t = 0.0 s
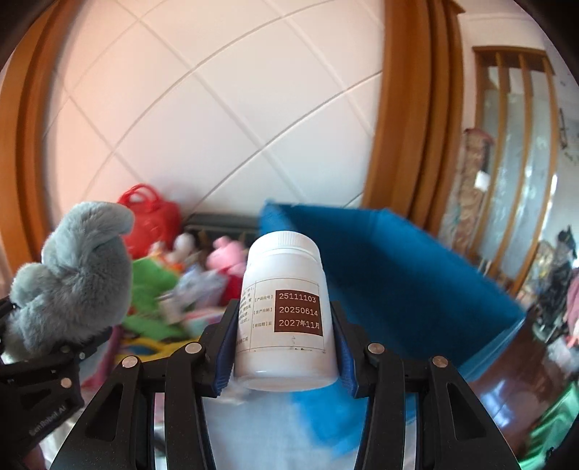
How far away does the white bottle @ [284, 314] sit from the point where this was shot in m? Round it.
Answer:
0.09
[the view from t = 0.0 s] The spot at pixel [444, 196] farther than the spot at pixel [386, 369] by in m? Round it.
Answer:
0.82
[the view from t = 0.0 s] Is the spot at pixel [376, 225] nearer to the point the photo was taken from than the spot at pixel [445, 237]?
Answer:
yes
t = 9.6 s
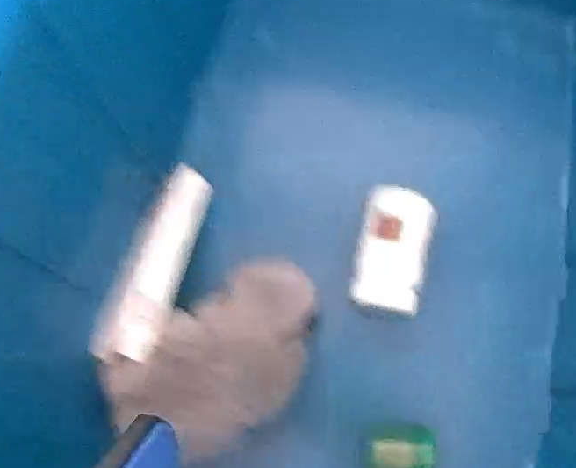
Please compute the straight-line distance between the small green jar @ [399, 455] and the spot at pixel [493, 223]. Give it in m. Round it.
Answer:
0.19
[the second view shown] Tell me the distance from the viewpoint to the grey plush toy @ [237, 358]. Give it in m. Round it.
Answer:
0.34
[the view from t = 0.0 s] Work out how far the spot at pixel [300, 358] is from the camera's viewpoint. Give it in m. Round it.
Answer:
0.08
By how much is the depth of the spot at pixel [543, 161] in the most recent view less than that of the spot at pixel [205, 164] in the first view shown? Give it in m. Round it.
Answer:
0.34
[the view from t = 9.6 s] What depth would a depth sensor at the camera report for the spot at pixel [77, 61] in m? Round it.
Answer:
0.29
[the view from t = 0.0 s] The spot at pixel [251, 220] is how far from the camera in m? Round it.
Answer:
0.79
